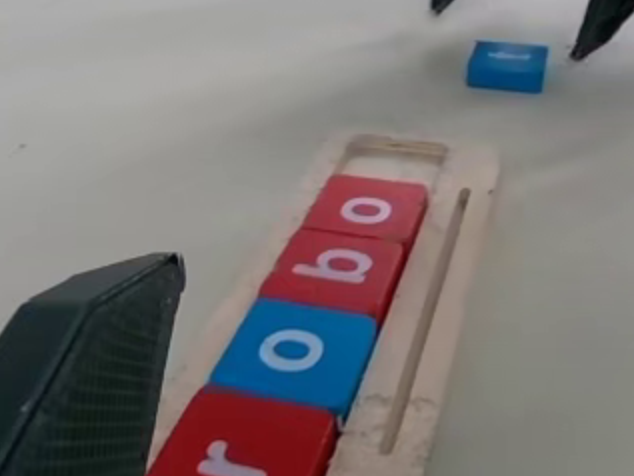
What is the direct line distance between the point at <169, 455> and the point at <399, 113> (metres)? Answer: 0.194 metres
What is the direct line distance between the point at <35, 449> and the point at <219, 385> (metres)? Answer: 0.118 metres
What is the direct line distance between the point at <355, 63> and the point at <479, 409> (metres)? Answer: 0.215 metres
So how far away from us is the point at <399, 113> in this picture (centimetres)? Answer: 32.3 centimetres
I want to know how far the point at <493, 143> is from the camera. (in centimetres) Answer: 30.2 centimetres
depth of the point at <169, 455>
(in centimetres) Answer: 16.8 centimetres
